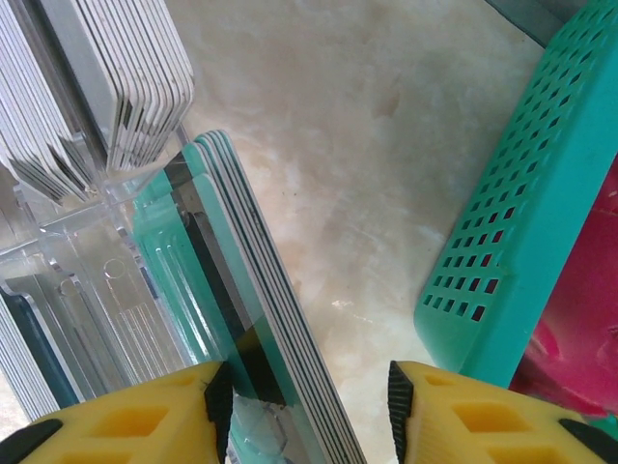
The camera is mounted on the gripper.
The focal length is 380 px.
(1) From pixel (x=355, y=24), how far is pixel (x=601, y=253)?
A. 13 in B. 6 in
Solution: B.
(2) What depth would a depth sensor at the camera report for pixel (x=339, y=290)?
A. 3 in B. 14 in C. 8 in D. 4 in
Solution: C.
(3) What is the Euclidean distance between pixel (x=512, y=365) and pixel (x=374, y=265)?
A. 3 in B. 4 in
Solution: B.
